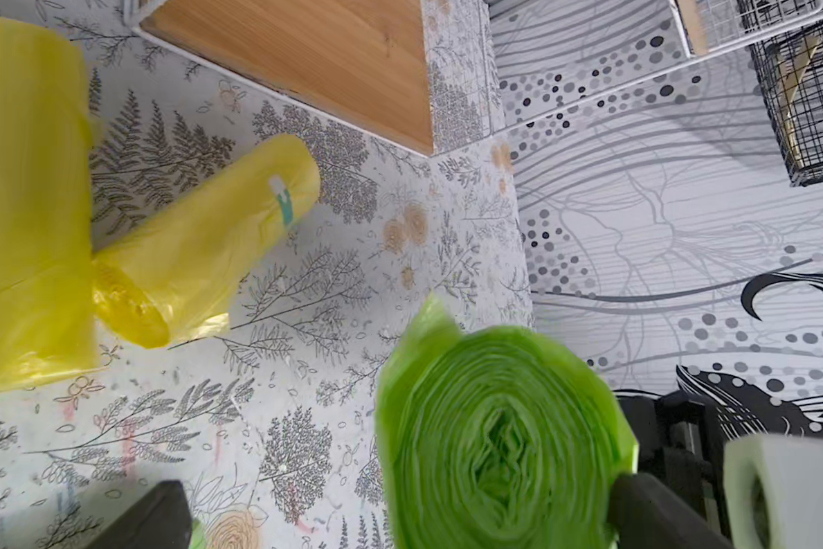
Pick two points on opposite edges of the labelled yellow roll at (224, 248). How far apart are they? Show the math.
Physical size ~ 13.3 cm
Endpoints: (108, 326), (319, 185)
Size in the image = sqrt((319 - 108)**2 + (326 - 185)**2) = 254 px
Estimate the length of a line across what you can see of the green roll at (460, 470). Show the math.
Physical size ~ 4.7 cm
Endpoints: (378, 441), (609, 524)
Size in the image = sqrt((609 - 378)**2 + (524 - 441)**2) = 245 px
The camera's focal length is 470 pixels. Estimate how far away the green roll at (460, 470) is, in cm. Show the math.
Distance from the camera = focal length * physical size / size in the image = 470 * 4.7 / 245 = 9.0 cm
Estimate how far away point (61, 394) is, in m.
0.208
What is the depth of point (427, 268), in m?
0.462
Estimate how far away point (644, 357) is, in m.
0.634
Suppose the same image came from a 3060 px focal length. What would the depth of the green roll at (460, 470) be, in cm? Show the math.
Distance from the camera = focal length * physical size / size in the image = 3060 * 4.7 / 245 = 58.7 cm
